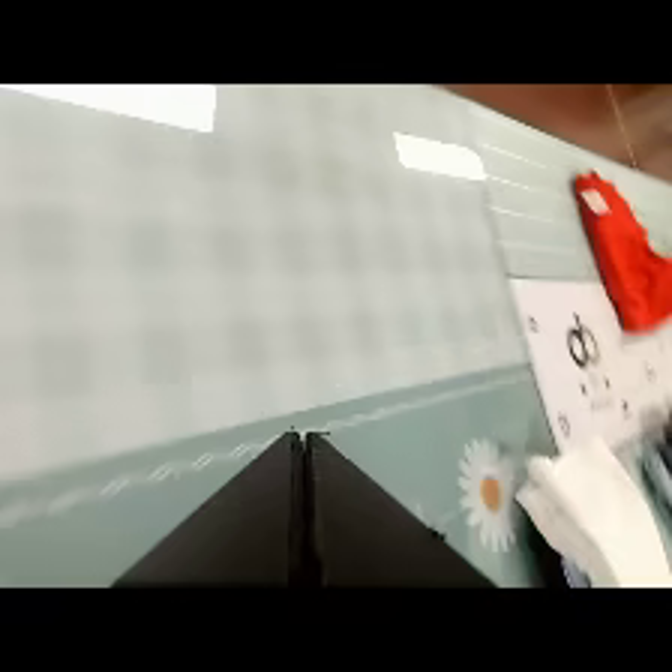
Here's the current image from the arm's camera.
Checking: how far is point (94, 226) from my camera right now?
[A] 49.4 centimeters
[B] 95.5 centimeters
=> [A] 49.4 centimeters
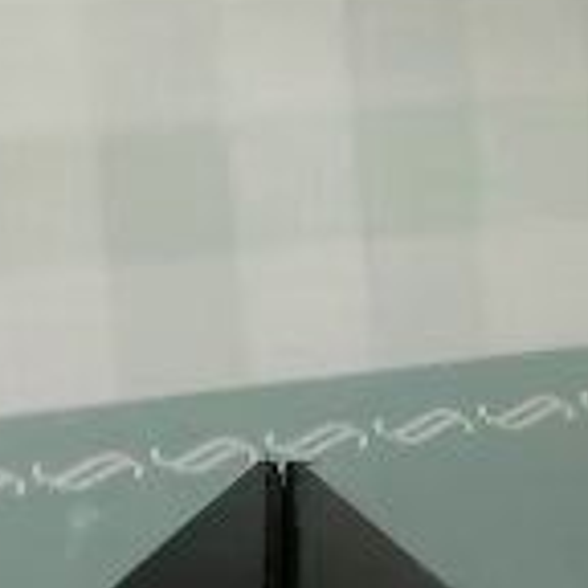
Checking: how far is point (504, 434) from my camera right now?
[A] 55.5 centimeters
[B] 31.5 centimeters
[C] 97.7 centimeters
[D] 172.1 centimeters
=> [B] 31.5 centimeters
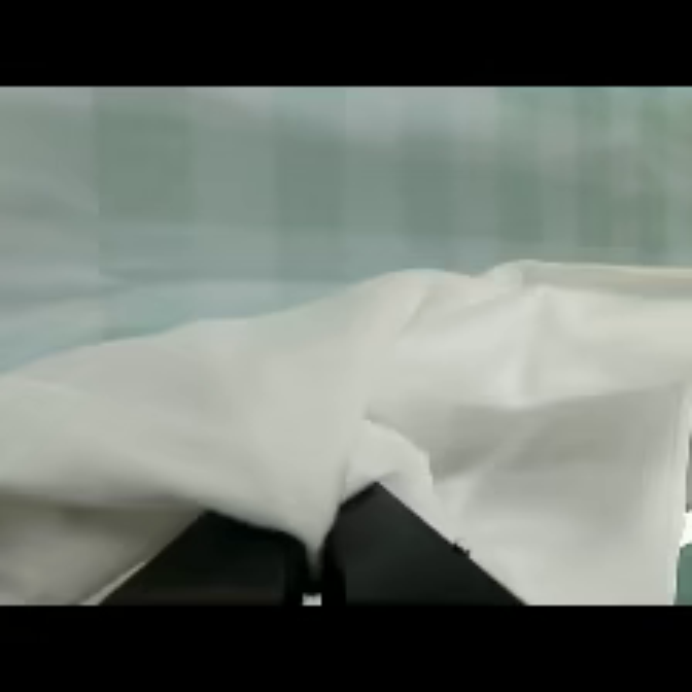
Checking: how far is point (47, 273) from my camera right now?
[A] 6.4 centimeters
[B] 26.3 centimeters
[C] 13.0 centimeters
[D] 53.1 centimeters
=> [B] 26.3 centimeters
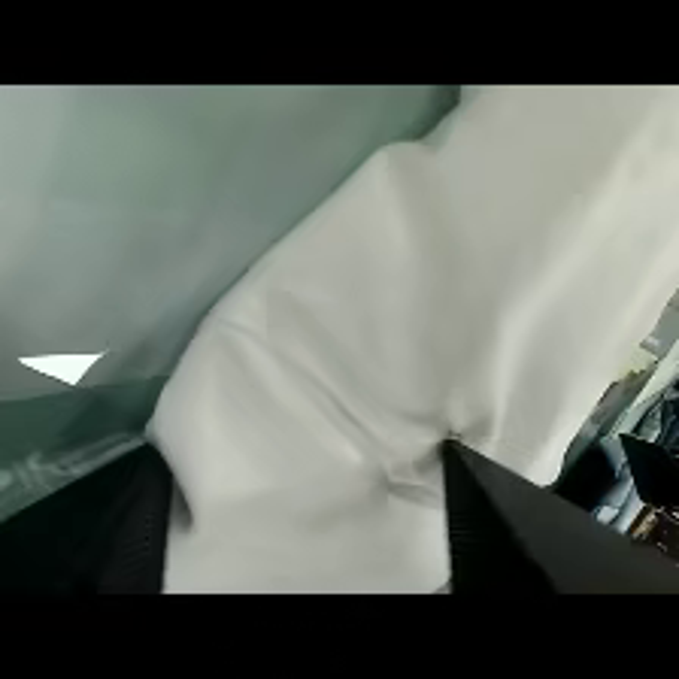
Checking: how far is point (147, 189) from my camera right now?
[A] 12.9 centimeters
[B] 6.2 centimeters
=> [A] 12.9 centimeters
